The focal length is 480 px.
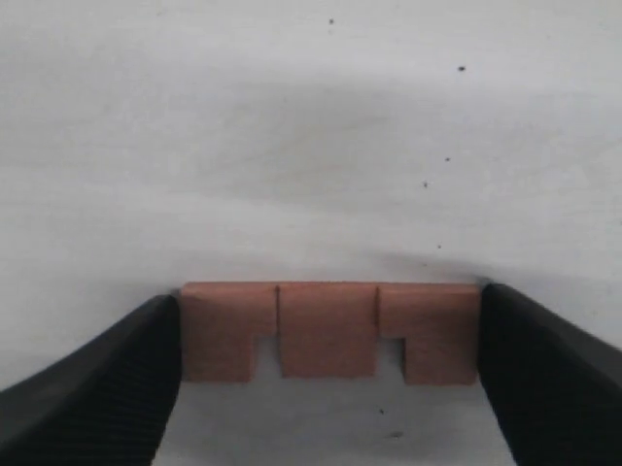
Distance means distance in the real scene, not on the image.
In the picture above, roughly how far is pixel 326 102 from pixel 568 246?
0.070 metres

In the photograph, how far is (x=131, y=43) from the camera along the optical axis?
11.8 cm

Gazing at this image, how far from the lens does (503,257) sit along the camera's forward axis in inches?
4.79

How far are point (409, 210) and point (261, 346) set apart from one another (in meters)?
0.053

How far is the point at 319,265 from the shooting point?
0.406 ft

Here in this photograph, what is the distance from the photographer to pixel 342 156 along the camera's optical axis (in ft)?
0.392

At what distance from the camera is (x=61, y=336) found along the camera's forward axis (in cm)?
13.0

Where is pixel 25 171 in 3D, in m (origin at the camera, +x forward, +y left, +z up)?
(0.124, 0.073, 0.011)

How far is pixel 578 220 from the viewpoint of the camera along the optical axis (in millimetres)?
119

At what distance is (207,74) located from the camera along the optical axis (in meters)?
0.118

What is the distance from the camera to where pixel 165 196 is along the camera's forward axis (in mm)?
123

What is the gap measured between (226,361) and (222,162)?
51 mm

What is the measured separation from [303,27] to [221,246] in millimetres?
58

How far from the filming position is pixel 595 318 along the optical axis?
0.403 feet

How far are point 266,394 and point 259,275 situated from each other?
0.033 metres

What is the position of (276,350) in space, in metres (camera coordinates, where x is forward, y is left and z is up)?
(0.127, 0.009, -0.036)

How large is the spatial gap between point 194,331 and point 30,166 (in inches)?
2.34

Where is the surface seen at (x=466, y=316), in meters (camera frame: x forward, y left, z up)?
(0.120, -0.039, -0.026)
